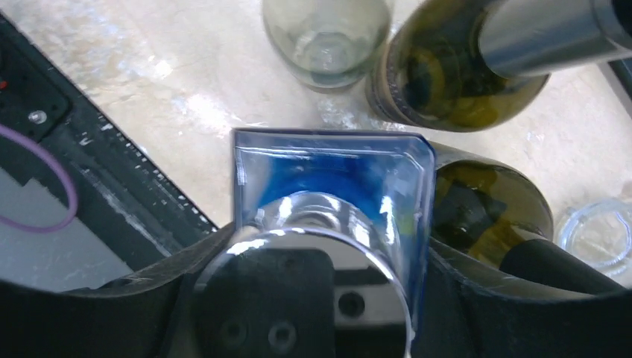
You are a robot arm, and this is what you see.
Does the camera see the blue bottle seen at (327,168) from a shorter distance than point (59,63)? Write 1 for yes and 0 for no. 1
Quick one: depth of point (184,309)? The depth is 9cm.
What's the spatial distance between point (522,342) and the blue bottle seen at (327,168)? About 7cm.
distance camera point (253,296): 9cm or so.
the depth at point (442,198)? Maybe 17cm.
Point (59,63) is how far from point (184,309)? Somewhere around 39cm.
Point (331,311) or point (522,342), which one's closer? Point (522,342) is the nearer one.
